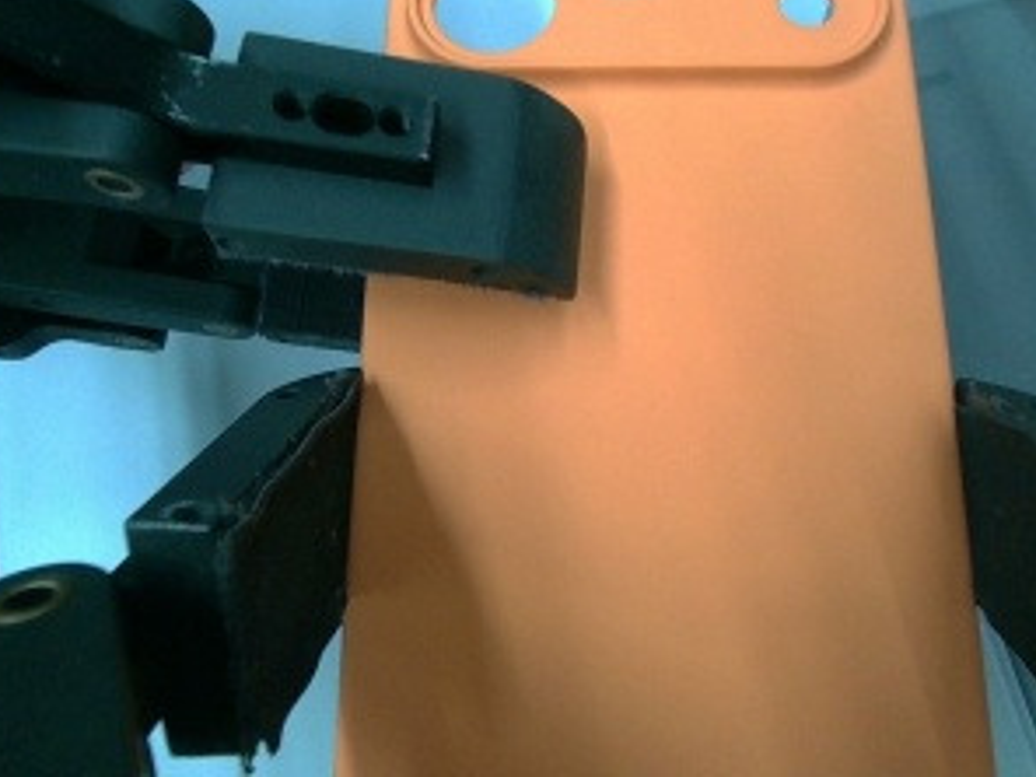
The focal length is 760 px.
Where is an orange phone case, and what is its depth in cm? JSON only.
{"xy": [663, 596], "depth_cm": 8.0}
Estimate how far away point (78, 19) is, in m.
0.062
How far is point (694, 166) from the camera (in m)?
0.087
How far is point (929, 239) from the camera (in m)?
0.086
